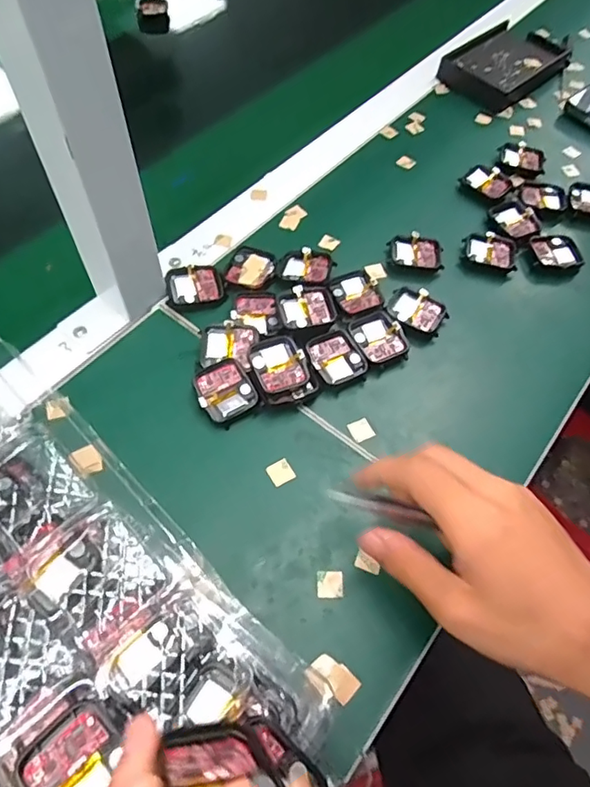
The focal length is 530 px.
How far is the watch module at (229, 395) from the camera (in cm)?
38.2
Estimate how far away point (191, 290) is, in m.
0.427
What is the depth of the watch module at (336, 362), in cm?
40.2
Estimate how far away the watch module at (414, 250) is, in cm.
46.3
